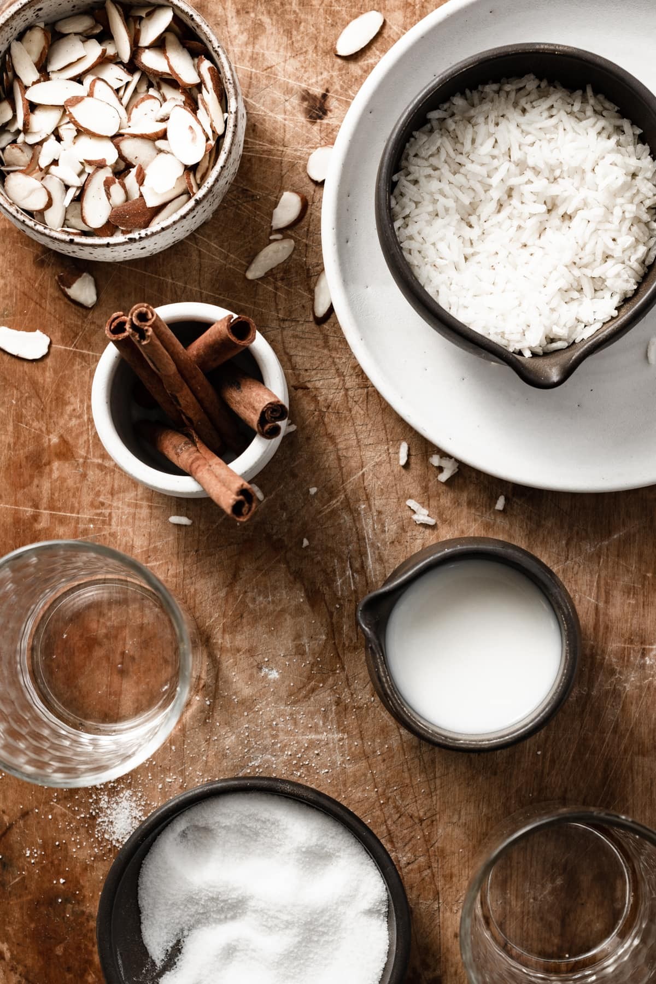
[INFO] the black ceramic bowl @ <406, 578> physical width: 7.8 cm
[INFO] the cinnamon stick @ <189, 375> width: 1.2 cm
[INFO] the bundle of cinnamon sticks size along longest axis: 7.9 cm
[INFO] the small white bowl @ <121, 399> measured width: 6.9 cm
